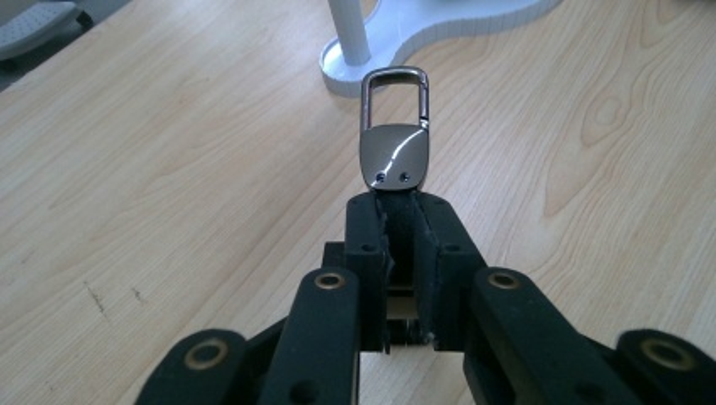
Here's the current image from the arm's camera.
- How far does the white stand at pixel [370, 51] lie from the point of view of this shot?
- 27.7cm.
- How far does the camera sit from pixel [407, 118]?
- 25.5cm.
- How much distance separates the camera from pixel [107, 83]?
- 33.7cm.
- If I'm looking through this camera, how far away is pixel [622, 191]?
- 20.2cm.
